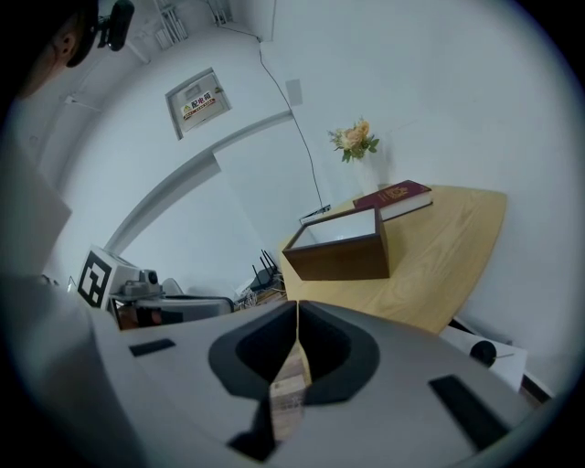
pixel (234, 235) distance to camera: 109.6 cm
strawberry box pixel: Not visible
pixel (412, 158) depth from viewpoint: 38.8 cm
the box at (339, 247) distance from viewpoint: 22.4 cm
